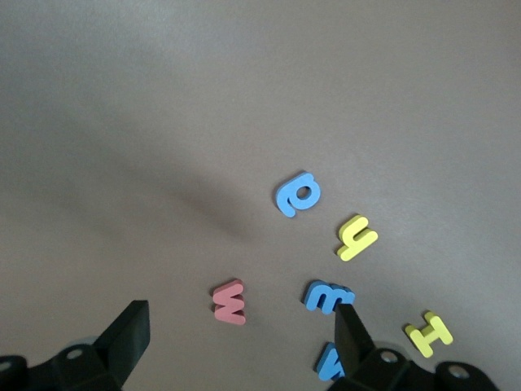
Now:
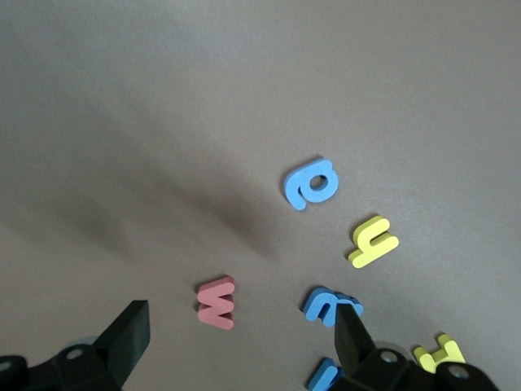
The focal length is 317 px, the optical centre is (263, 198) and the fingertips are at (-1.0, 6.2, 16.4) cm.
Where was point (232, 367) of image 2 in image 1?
[248, 358]
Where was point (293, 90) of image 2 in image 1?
[274, 118]
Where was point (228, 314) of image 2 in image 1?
[240, 311]
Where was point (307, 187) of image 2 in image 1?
[294, 197]
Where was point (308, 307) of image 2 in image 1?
[308, 299]
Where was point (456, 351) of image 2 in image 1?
[441, 325]
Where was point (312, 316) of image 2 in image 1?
[312, 306]
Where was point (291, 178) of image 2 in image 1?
[281, 191]
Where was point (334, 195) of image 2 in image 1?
[319, 202]
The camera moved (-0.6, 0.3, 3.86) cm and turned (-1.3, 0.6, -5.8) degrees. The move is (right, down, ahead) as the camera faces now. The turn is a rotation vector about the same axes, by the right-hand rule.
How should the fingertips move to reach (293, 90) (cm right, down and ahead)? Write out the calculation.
Match in image 1: (274, 118)
Lens distortion: small
Corrected for the turn = (274, 118) rotated by (1.3, -0.6, 5.8) degrees = (279, 112)
Shift in y = 112 - 90 = 22 px
Pixels from centre = 112 - 198 = -86 px
Depth = (focal length · move down - pixels from centre · move ahead) / shift = (317 · 0.3 - (-86) · 3.86) / 22 = (95.1 - (-331.96)) / 22 = 427.06 / 22 = 19.4 cm
Right of the camera = (x - centre x) · depth / focal length = (293 - 263) · 19.4 / 317 = 1.8 cm
Down from the camera = (y - centre y) · depth / focal length = (90 - 198) · 19.4 / 317 = -6.6 cm
From the fingertips = (right, down, depth) - fingertips = (1.8, -6.6, 19.4) - (-1.0, 6.2, 16.4) = (2.8, -12.8, 3.0) cm
Between the fingers? no
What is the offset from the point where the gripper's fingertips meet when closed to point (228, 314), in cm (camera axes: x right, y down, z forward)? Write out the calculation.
Match in image 1: (240, 311)
Lens distortion: small
Corrected for the turn = (240, 311) rotated by (1.3, -0.6, 5.8) degrees = (226, 300)
Shift in y = 300 - 314 = -14 px
Pixels from centre = 300 - 198 = 102 px
Depth = (focal length · move down - pixels from centre · move ahead) / shift = (317 · 0.3 - 102 · 3.86) / (-14) = (95.1 - 393.72) / (-14) = -298.62 / (-14) = 21.3 cm
Right of the camera = (x - centre x) · depth / focal length = (228 - 263) · 21.3 / 317 = -2.4 cm
Down from the camera = (y - centre y) · depth / focal length = (314 - 198) · 21.3 / 317 = 7.8 cm
From the fingertips = (right, down, depth) - fingertips = (-2.4, 7.8, 21.3) - (-1.0, 6.2, 16.4) = (-1.4, 1.6, 4.9) cm
Between the fingers? no
